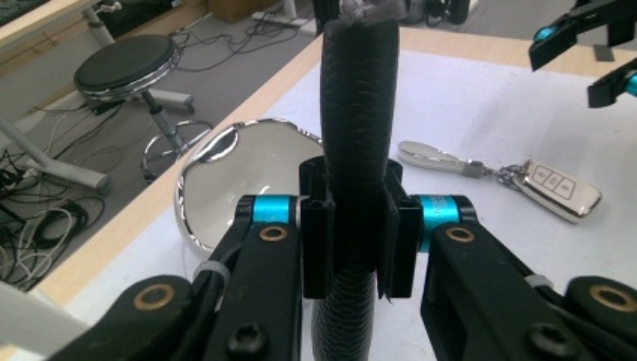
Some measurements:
[request] I want to know how far the bowl at column 248, row 160 is from the camera. Reply in plain English.
[reply] Measured from the camera, the bowl at column 248, row 160 is 0.312 m away.
[request] Calculate the distance from the spot at column 347, row 148 to the bowl at column 248, row 160. Reply in plain English.
[reply] In the real scene, the spot at column 347, row 148 and the bowl at column 248, row 160 are separated by 0.236 m, point to point.
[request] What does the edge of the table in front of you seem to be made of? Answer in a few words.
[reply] Light-coloured wood
[request] Range to the spot at column 144, row 121? Reply in plain English.
[reply] The depth of the spot at column 144, row 121 is 1.680 m.
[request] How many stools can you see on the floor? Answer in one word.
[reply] One
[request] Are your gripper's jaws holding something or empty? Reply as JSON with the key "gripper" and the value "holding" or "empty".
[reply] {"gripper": "holding"}
[request] Judging by depth only, is the spot at column 98, row 36 nearer to the viewer than the spot at column 36, row 119?
[reply] yes
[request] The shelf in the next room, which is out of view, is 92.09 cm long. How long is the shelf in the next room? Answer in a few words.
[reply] 92.09 cm
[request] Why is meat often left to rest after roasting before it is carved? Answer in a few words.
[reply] So it keeps its juices
